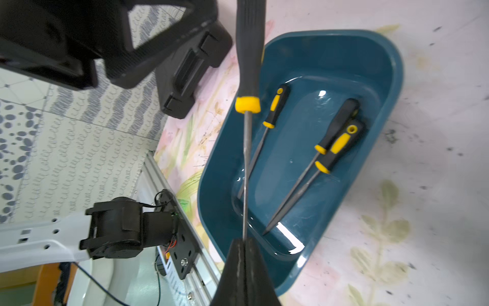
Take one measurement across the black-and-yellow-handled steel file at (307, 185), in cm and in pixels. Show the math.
Physical size ≈ 14.3 cm
Opposite edges: (279, 221), (360, 121)
Apparent size = √((360 - 279)² + (221 - 121)²) = 129 px
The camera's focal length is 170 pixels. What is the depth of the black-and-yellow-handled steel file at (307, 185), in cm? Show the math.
Depth = focal length · physical size / apparent size = 170 · 14.3 / 129 = 18.8 cm
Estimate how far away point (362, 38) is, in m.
0.141
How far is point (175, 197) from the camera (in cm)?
41.8
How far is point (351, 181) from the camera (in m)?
0.127
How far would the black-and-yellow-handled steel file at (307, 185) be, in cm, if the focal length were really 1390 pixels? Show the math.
Depth = focal length · physical size / apparent size = 1390 · 14.3 / 129 = 154.1 cm
